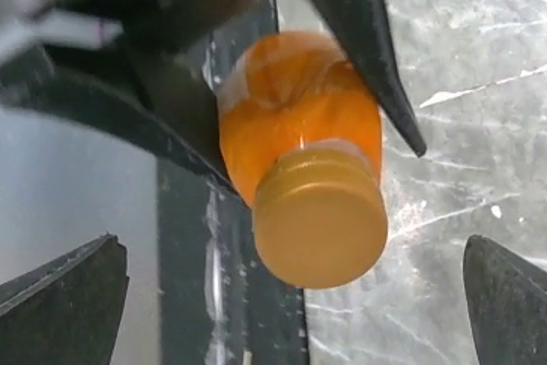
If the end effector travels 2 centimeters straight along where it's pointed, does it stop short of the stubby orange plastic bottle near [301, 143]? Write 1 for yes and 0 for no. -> 1
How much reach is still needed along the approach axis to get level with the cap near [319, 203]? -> 2.0 centimeters
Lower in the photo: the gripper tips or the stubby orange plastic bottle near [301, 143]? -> the gripper tips
